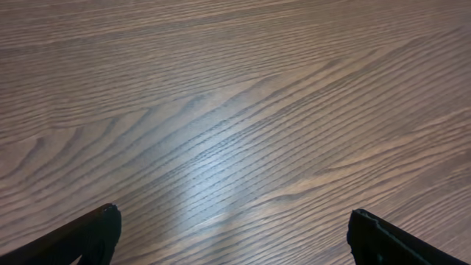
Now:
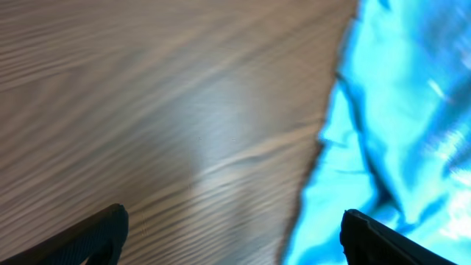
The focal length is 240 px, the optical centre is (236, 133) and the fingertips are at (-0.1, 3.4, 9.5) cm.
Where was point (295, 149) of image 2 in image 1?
[325, 191]
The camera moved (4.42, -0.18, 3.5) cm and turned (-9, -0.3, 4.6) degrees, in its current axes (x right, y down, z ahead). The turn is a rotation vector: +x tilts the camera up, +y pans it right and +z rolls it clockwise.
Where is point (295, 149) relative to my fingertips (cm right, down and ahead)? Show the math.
Same point in image 1: (325, 191)
Lens distortion: small
Without the rotation = (325, 191) rotated by (9, 0.3, -4.6) degrees = (327, 145)
Parallax in x = 327 − 295 = 32 px
Pixels from centre = 327 − 236 = 91 px
Depth = (focal length × move right − pixels from centre × move ahead) / parallax = (240 × 4.42 − 91 × 3.5) / 32 = (1060.8 − 318.5) / 32 = 742.3 / 32 = 23.2 cm
Right of the camera = (x − centre x) × depth / focal length = (295 − 236) × 23.2 / 240 = 5.7 cm
Down from the camera = (y − centre y) × depth / focal length = (149 − 133) × 23.2 / 240 = 1.5 cm
From the fingertips = (right, down, depth) − fingertips = (5.7, 1.5, 23.2) − (-0.1, 3.4, 9.5) = (5.8, -1.9, 13.7) cm
Is that point where the fingertips would close? no
